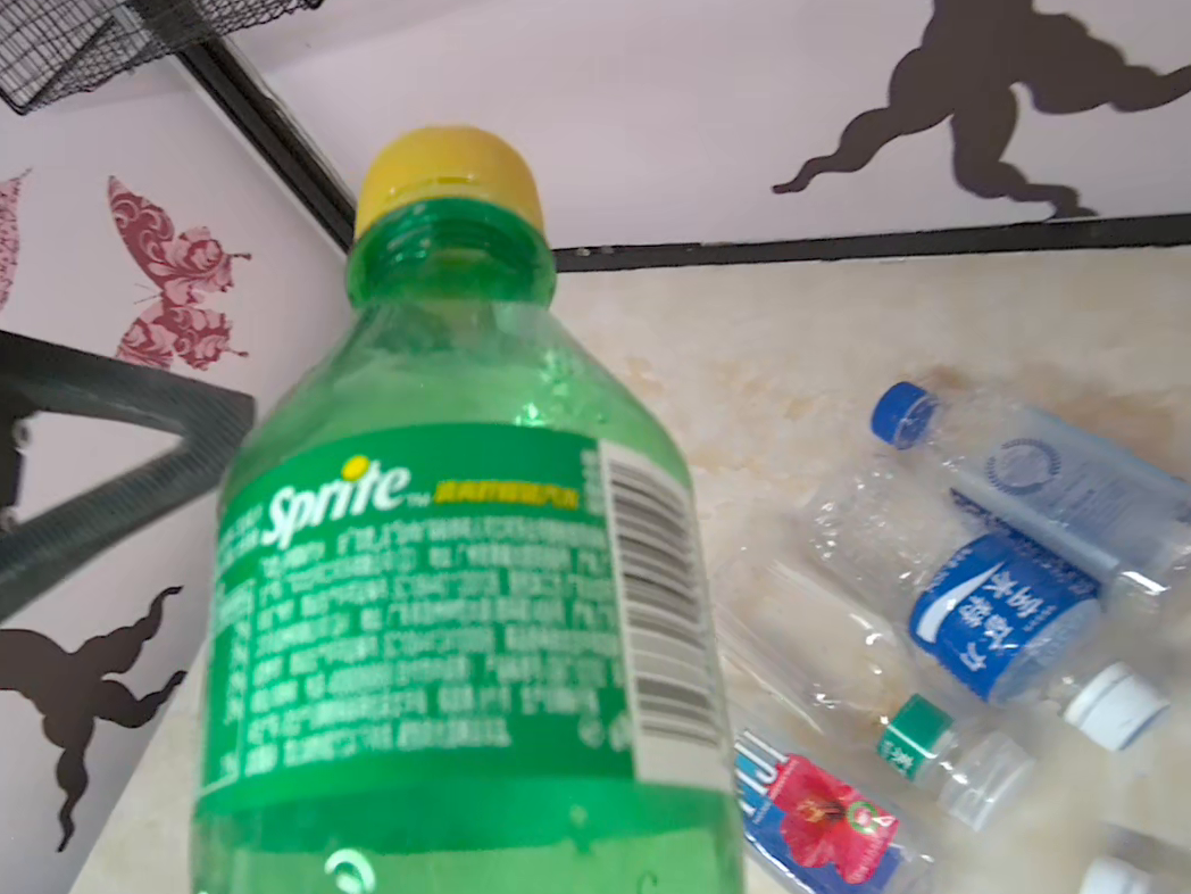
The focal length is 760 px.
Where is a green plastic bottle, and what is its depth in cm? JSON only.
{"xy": [466, 857], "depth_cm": 6.2}
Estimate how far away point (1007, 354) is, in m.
0.45
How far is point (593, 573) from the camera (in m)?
0.07
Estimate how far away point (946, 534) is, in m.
0.36
